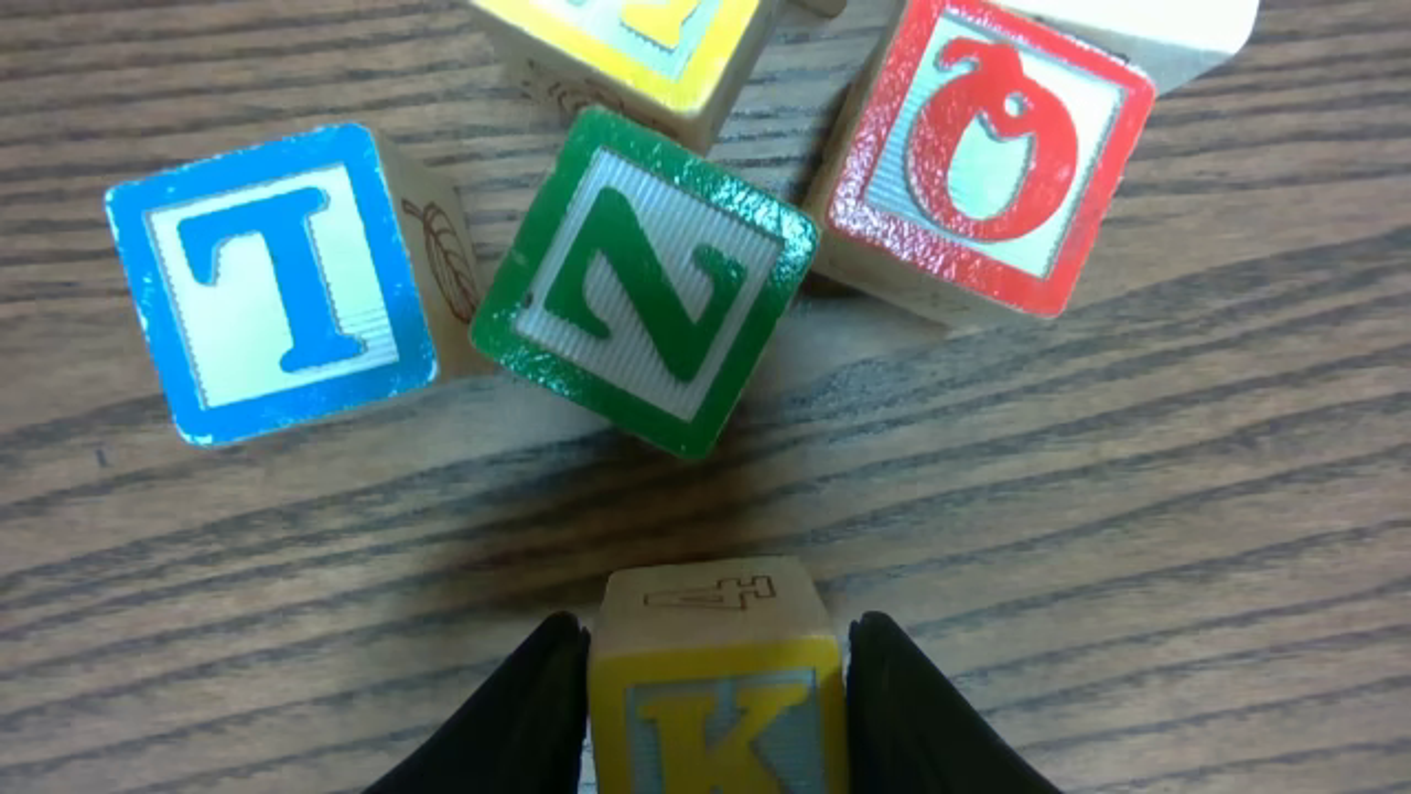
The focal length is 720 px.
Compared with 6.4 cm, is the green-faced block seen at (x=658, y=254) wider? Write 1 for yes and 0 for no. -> 0
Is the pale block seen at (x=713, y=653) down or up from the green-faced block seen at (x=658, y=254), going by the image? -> Down.
